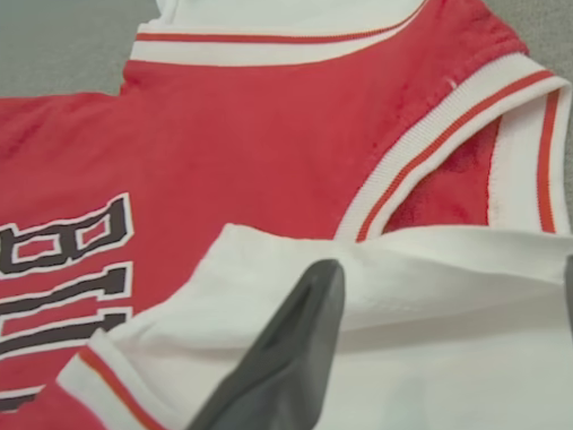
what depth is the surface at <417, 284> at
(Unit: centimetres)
12.9 cm
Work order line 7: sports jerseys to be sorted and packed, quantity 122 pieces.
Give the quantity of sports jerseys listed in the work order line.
122 pieces
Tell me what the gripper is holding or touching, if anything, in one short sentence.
The dark gripper finger is over the white fabric and seems to be touching it, but it's unclear whether it is gripping it.
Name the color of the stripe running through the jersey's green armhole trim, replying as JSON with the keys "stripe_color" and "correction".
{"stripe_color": "red", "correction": "The armhole trim is white, not green."}
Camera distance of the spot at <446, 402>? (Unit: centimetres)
12.5 cm
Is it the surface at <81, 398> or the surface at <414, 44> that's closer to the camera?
the surface at <81, 398>
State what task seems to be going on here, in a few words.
Folding or handling a jersey
